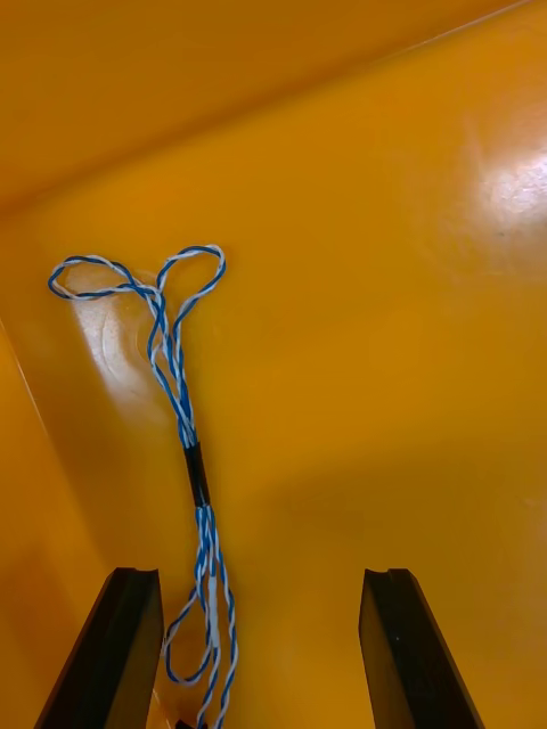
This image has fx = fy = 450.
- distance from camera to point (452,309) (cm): 14
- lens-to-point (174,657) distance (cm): 15
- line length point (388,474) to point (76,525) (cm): 10
